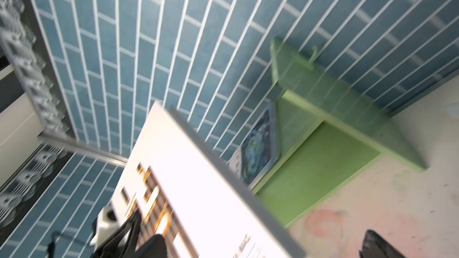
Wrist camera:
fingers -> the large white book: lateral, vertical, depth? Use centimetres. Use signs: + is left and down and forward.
(2.2, 9.0, 5.1)
